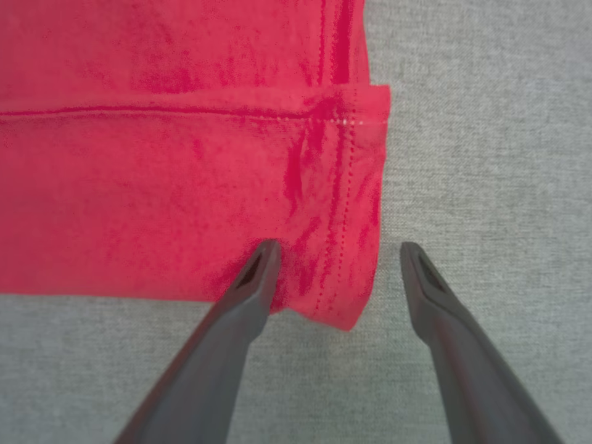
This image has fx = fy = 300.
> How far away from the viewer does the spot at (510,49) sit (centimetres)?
10.9
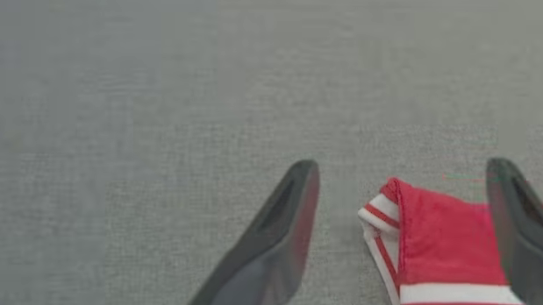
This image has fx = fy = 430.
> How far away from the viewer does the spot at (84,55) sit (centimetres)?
33.8
